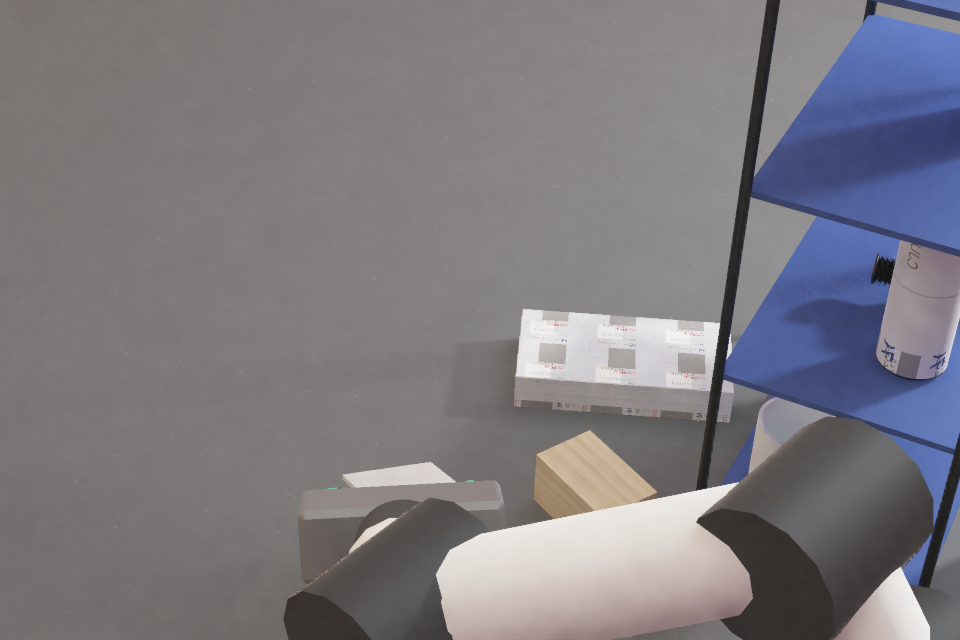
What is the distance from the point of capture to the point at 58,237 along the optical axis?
1636 mm

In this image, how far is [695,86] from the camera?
1.91 meters

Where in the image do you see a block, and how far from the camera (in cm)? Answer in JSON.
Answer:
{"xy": [586, 478], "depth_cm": 130.7}

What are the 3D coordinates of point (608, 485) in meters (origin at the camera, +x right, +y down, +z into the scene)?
(0.102, 0.131, 1.301)

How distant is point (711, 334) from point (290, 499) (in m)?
0.41

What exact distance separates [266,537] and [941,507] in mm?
521

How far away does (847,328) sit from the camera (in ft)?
4.18

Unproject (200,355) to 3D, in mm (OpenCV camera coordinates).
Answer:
(-254, 32, 1495)

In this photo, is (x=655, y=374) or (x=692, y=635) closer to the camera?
(x=692, y=635)

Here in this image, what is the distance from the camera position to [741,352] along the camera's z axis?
124.8 cm

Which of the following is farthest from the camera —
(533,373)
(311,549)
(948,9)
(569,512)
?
(533,373)

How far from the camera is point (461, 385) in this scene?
4.825 ft

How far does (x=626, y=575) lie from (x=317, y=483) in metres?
0.49

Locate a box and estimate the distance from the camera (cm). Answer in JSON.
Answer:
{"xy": [618, 365], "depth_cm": 144.3}

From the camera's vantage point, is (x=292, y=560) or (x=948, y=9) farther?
(x=292, y=560)

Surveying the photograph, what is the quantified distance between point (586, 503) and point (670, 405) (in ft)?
0.60

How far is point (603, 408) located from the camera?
4.728 ft

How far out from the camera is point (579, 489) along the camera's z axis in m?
1.30

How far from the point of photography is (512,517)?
1.34 metres
